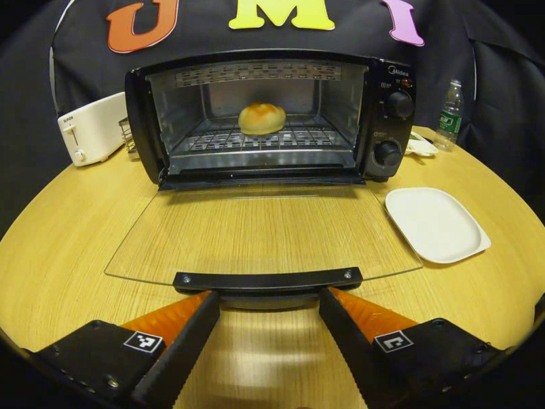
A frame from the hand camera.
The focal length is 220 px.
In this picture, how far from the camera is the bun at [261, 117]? Close to 28 cm.
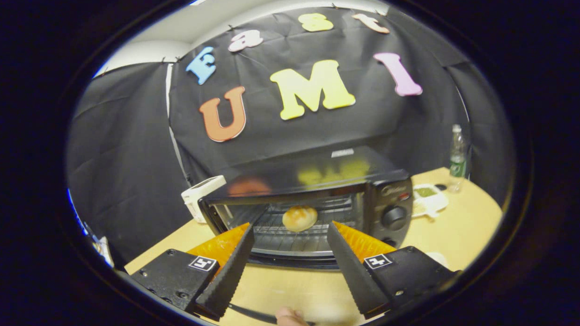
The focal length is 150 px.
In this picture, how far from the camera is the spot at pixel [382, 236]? Close to 16 cm.
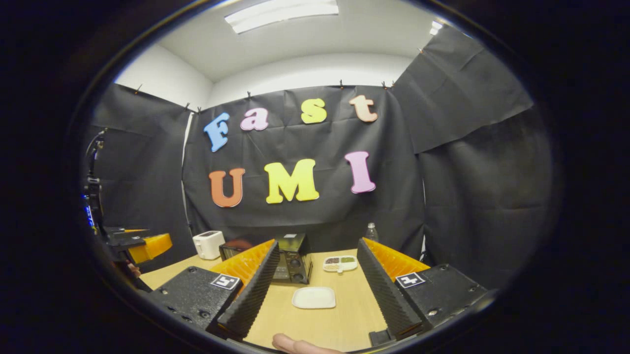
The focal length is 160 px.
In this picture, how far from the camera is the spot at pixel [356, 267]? Close to 57 cm.
